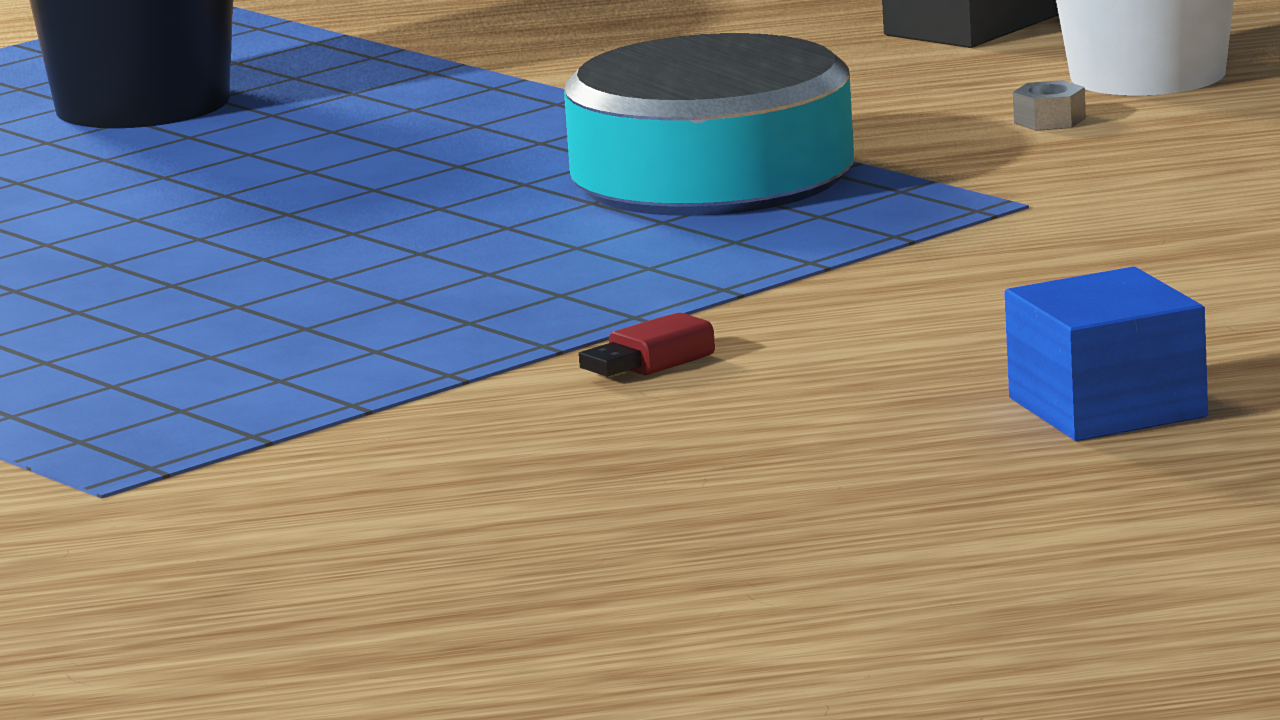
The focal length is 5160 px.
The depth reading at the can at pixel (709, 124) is 149 centimeters.
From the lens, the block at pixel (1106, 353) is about 129 centimeters away.
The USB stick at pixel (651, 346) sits 137 centimeters from the camera.
